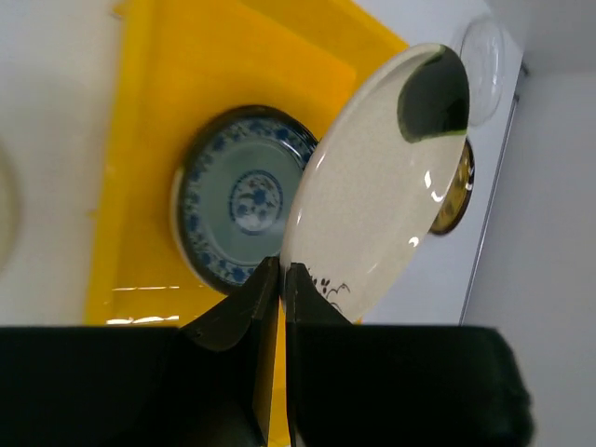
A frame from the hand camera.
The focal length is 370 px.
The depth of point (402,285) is 518 millimeters.
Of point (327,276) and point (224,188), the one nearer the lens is point (327,276).
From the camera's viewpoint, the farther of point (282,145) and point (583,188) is point (583,188).
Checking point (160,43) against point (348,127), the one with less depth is point (348,127).
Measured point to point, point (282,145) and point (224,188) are 62 millimeters apart.
